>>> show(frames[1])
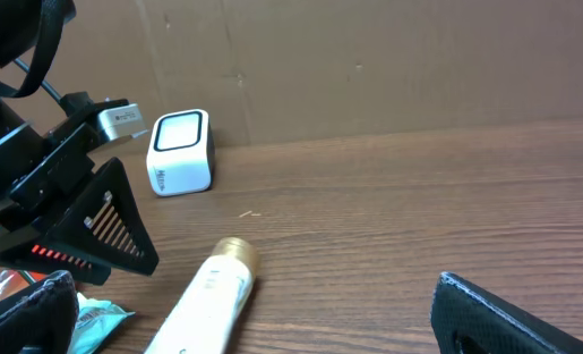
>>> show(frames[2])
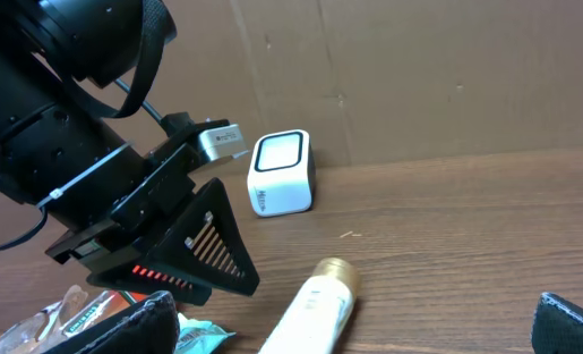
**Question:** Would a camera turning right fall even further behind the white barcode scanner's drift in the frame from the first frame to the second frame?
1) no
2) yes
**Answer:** 1

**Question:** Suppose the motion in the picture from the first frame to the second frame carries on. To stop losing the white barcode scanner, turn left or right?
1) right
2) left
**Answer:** 1

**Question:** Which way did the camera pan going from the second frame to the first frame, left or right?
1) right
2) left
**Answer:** 1

